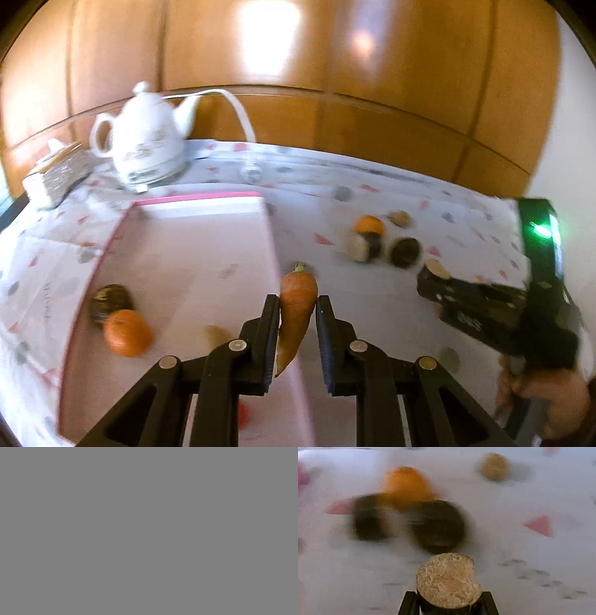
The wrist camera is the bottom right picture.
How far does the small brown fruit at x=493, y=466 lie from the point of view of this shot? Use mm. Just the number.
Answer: 212
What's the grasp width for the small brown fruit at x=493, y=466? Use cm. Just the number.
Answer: 2.9
